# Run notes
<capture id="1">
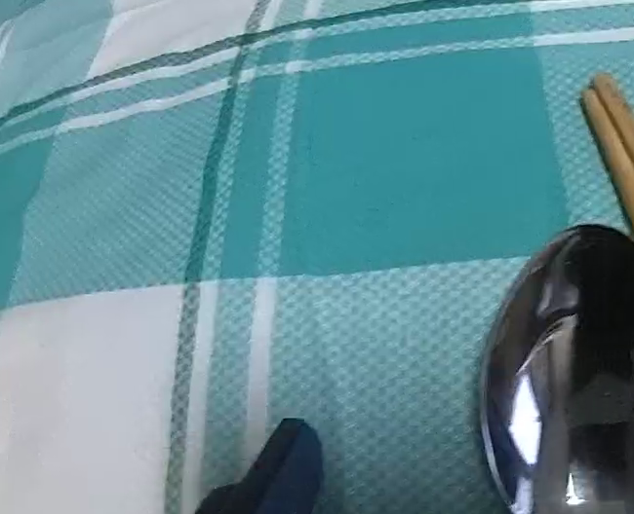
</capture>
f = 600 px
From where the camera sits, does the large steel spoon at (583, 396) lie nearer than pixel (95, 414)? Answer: yes
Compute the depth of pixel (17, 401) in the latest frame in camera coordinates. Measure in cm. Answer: 16.4cm
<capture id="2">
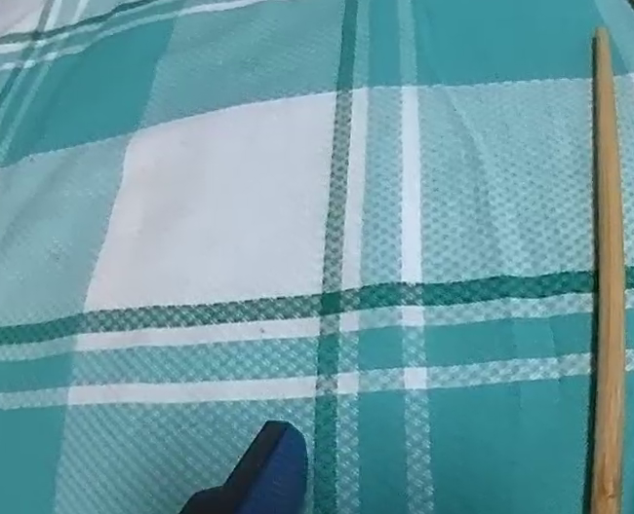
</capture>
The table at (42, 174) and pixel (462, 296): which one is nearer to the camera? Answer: pixel (462, 296)
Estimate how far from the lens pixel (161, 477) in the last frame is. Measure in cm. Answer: 14.1cm
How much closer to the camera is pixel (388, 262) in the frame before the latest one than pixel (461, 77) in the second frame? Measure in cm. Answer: 4.9cm
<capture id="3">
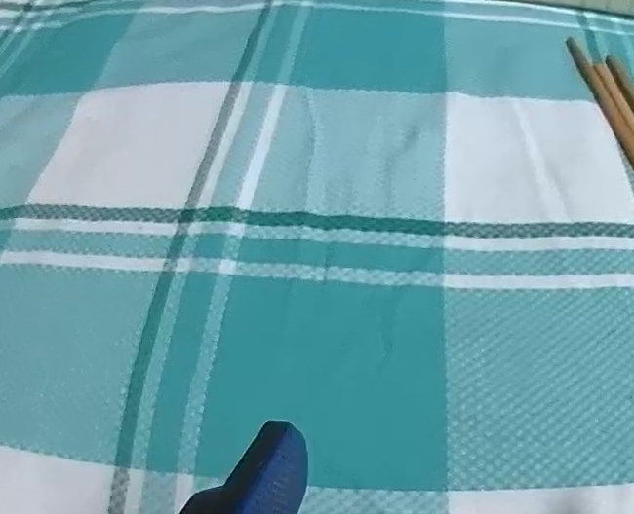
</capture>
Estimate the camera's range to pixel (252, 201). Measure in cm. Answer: 22.5cm
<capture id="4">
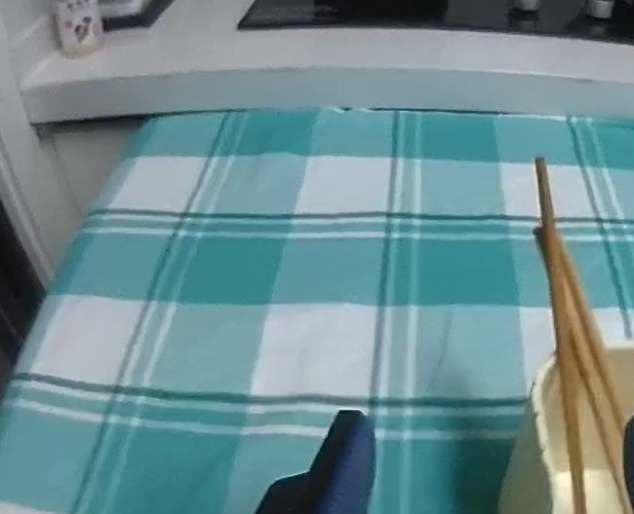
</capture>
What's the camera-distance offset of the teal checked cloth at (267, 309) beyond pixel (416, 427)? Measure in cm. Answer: 8.1cm
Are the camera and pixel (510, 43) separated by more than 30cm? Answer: yes
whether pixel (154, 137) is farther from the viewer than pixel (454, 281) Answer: yes
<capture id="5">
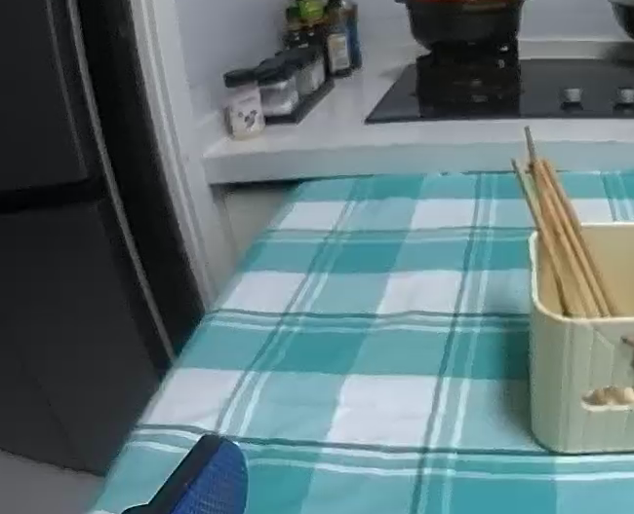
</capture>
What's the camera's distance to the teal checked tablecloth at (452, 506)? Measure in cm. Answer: 37.3cm
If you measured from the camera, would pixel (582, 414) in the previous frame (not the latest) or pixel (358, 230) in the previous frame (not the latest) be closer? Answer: pixel (582, 414) in the previous frame (not the latest)
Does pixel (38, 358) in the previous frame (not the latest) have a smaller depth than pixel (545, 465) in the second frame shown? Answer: no
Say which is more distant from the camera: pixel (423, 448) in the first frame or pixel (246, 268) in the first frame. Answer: pixel (246, 268) in the first frame
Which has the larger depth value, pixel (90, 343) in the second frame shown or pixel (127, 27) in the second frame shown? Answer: pixel (127, 27) in the second frame shown
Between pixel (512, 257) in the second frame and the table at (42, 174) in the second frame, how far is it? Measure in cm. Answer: 17.6cm
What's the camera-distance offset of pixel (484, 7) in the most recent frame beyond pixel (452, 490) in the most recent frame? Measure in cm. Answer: 53.9cm
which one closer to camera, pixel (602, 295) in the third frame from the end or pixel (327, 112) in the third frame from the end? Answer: pixel (602, 295) in the third frame from the end
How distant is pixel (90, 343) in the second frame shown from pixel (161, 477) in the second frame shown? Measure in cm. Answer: 4.8cm
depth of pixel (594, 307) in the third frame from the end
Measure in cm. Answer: 18.5cm
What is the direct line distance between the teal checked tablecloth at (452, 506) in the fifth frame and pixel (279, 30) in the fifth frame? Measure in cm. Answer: 105.8cm
